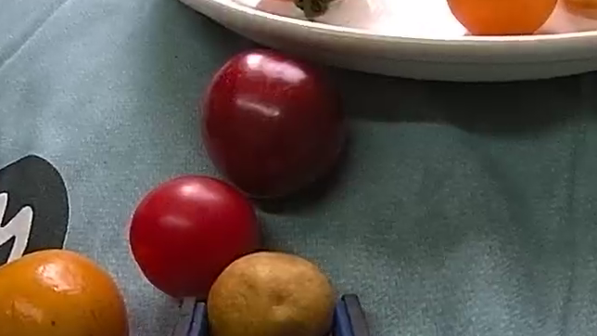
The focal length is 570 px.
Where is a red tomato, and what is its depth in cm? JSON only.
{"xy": [191, 227], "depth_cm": 13.1}
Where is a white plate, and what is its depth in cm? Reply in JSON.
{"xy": [392, 18], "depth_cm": 18.8}
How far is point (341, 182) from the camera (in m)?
0.155
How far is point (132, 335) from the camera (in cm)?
14.1
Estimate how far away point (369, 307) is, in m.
0.129
